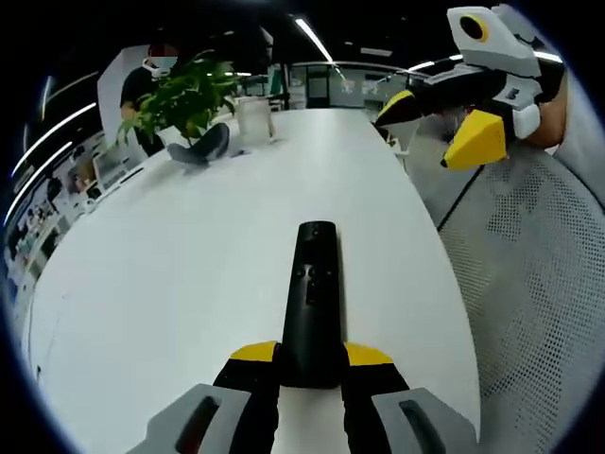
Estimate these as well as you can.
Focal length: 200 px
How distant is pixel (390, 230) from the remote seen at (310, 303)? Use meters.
0.141 m.
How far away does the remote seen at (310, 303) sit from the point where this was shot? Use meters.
0.123 m.
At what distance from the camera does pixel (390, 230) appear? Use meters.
0.217 m.
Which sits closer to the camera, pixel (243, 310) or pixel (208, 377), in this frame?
Pixel (208, 377).
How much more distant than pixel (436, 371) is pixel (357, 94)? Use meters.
4.366 m.
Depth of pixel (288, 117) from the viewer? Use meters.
0.841 m.
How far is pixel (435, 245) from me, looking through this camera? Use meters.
0.196 m.
